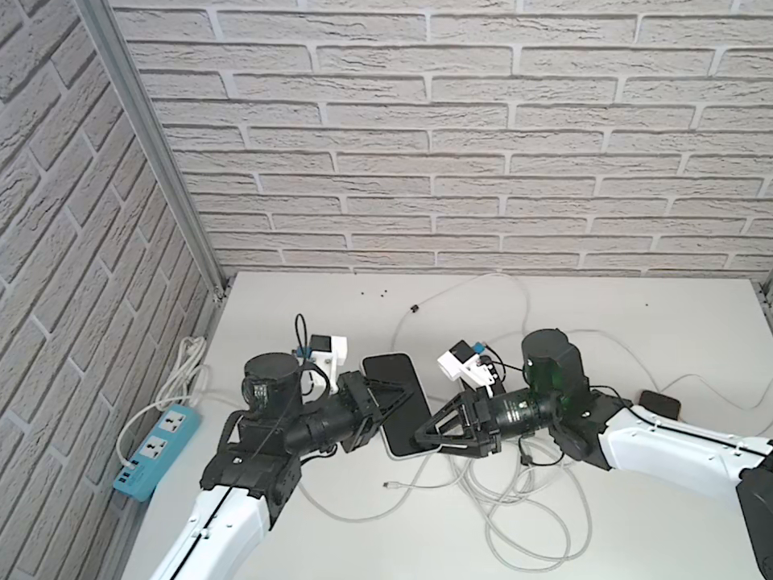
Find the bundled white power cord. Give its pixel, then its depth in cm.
(183, 383), 108.7 cm
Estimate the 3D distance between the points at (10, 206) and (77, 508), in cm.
42.0
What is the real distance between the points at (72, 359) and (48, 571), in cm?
28.1
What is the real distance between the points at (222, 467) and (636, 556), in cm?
61.0
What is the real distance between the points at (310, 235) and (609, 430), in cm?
77.5
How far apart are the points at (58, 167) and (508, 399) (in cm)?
67.3
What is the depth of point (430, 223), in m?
1.145
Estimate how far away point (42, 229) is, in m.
0.744
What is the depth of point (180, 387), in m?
1.078
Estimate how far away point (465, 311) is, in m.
1.195
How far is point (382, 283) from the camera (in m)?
1.241
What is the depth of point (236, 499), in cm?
54.9
